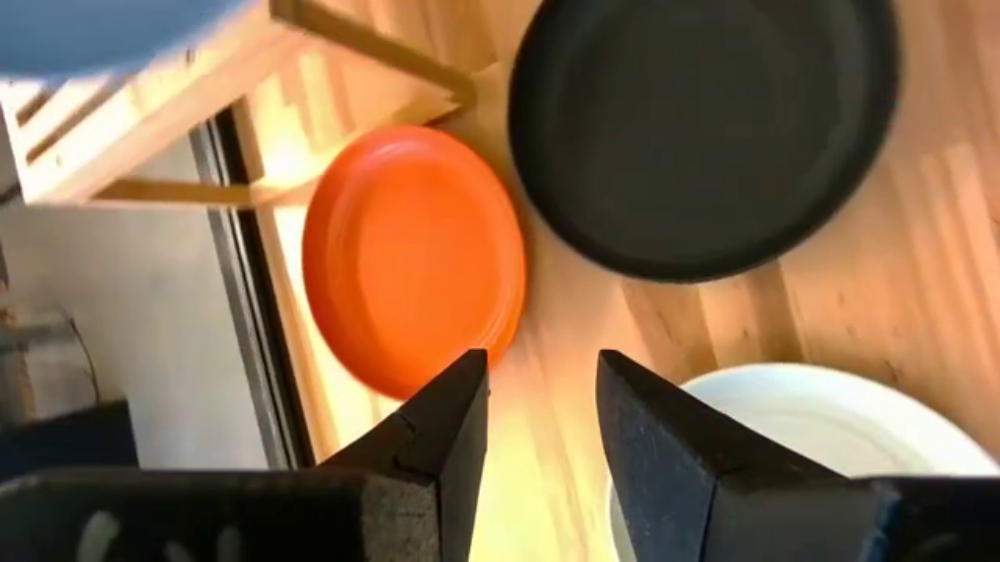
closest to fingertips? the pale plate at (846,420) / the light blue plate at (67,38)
light blue plate
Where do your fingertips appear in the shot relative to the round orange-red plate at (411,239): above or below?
below
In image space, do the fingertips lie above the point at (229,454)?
yes
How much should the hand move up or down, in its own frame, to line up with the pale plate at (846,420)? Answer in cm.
down 10.2
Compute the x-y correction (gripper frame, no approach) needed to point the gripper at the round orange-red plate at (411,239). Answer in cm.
left 8.0; down 4.3
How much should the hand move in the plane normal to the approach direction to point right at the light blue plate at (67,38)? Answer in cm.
left 14.2; up 7.4
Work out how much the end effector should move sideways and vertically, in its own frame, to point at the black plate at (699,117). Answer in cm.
right 9.9; up 4.7
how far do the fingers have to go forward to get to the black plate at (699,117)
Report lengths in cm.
20.1
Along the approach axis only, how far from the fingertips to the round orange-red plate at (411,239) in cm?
27.4
